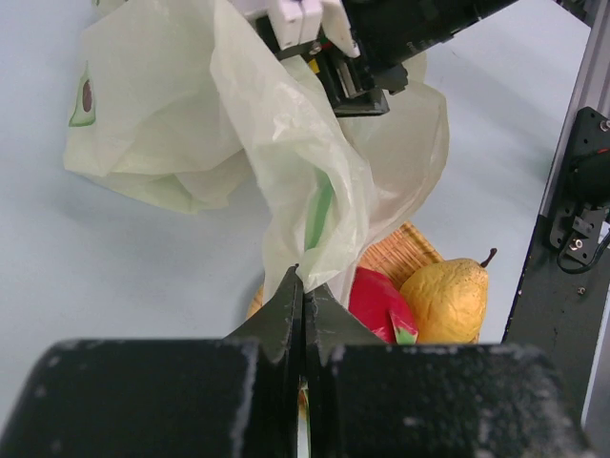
greater camera distance (the point at <366, 83>, the point at <37, 135>)	the point at <37, 135>
the point at <145, 223> camera range	321 mm
farther from viewpoint the dragon fruit seen at <377, 304> vs the point at <330, 290>	the dragon fruit seen at <377, 304>
nearer item, the point at <511, 88> vs the point at <17, 257>	the point at <17, 257>
